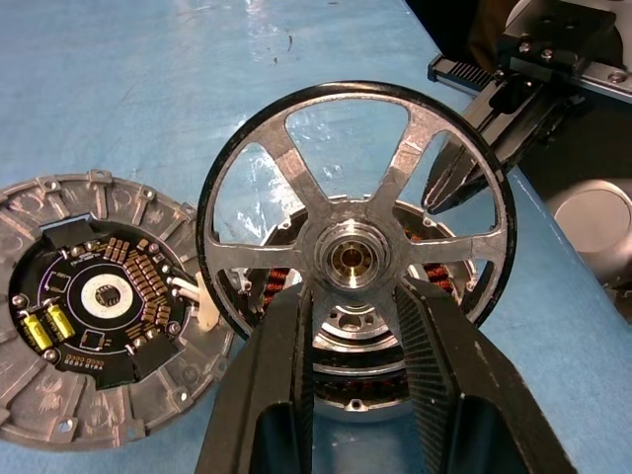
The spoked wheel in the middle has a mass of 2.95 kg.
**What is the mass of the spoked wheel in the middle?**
2.95 kg

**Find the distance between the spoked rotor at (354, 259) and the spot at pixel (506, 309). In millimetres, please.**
117mm

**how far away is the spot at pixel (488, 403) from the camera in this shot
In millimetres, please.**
60mm

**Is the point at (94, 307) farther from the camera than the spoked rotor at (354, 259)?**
yes

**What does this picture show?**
A gripper's dark fingers are at a spoked metal wheel above a motor with copper windings, with an open round housing holding a circuit board beside it on a blue surface.

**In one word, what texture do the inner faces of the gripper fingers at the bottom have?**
Ridged

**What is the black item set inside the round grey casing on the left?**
A circuit board

